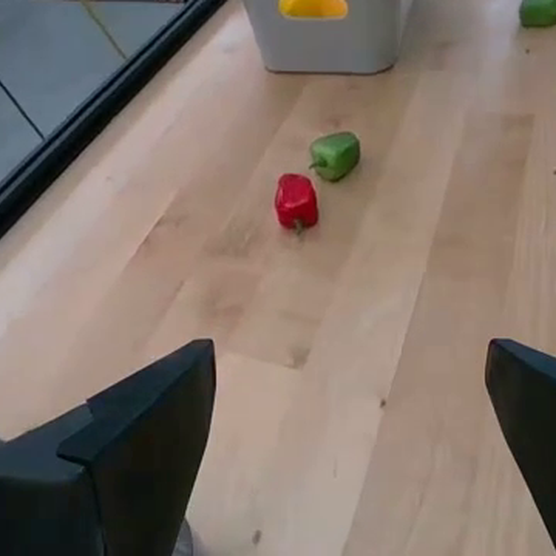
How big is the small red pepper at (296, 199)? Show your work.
Actual size ~ 3.7 cm
Endpoints: (296, 175), (296, 232)
Apparent size = 232 - 175 = 57 px
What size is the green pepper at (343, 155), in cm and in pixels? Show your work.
Actual size ~ 3.5 cm
Endpoints: (313, 159), (360, 153)
Apparent size = sqrt((360 - 313)**2 + (159 - 153)**2) = 47 px
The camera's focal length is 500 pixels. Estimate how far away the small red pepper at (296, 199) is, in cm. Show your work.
Distance from the camera = focal length * actual size / apparent size = 500 * 3.7 / 57 = 32.5 cm
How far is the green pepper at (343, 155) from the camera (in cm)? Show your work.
Distance from the camera = focal length * actual size / apparent size = 500 * 3.5 / 47 = 37.2 cm
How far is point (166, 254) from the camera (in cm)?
33.4
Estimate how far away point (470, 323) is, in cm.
27.3
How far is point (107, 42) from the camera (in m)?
2.617
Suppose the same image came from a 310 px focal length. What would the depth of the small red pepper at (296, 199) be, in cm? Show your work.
Distance from the camera = focal length * actual size / apparent size = 310 * 3.7 / 57 = 20.1 cm
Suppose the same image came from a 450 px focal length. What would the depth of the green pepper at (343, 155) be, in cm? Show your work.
Distance from the camera = focal length * actual size / apparent size = 450 * 3.5 / 47 = 33.5 cm
